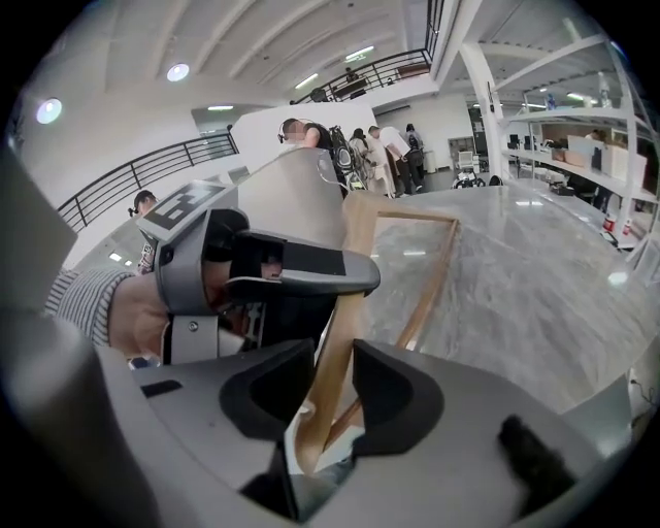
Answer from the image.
lens-to-spot at [225, 164] distance: 358 cm
d_depth(the spot at [265, 218], the spot at [416, 303]): 13 cm
spatial distance the spot at [383, 303] to the spot at [416, 303]: 4 cm
point-to-point distance the spot at [428, 161]–the spot at [437, 256]: 584 cm
depth order the spot at [428, 161] vs the spot at [420, 188] - farther: The spot at [428, 161]
